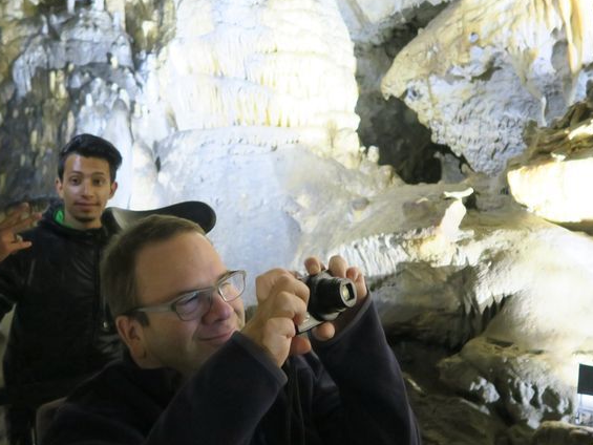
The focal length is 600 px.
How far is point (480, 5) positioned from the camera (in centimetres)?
440

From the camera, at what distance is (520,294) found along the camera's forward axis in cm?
275

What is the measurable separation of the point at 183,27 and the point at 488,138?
2.98 meters

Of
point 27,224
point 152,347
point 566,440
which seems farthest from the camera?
point 566,440

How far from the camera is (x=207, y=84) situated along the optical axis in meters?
4.01

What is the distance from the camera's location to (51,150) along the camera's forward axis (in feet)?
13.4

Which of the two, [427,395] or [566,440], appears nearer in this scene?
[566,440]

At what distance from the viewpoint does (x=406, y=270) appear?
3244mm

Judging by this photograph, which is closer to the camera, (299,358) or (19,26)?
(299,358)

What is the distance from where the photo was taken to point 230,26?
396 centimetres

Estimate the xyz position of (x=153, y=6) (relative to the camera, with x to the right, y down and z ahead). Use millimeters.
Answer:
(-1105, -1670, 4624)

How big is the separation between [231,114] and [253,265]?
3.43 feet

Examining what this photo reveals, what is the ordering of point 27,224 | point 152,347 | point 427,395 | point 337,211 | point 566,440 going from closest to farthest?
1. point 152,347
2. point 27,224
3. point 566,440
4. point 427,395
5. point 337,211

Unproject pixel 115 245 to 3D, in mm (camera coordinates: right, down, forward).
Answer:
(-245, 31, 815)

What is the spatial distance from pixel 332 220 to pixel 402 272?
1.84ft

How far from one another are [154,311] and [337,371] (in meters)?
0.26

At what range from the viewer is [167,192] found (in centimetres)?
398

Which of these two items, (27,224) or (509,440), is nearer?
(27,224)

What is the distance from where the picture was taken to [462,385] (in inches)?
99.0

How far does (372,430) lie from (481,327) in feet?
7.75

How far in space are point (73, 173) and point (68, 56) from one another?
2968 mm

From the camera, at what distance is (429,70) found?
517cm

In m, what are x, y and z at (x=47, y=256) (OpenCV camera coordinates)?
(-0.60, 0.08, 1.46)
